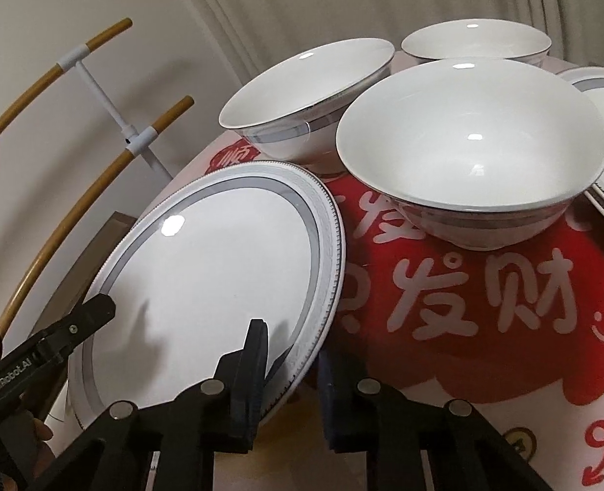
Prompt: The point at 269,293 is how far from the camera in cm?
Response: 14.7 cm

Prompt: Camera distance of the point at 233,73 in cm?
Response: 144.3 cm

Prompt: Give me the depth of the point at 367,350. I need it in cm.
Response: 11.7 cm

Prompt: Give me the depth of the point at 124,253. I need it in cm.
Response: 21.0 cm

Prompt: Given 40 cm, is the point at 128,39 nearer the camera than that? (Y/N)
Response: N

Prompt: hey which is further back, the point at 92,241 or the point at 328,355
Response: the point at 92,241

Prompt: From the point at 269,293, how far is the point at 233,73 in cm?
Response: 166.3 cm

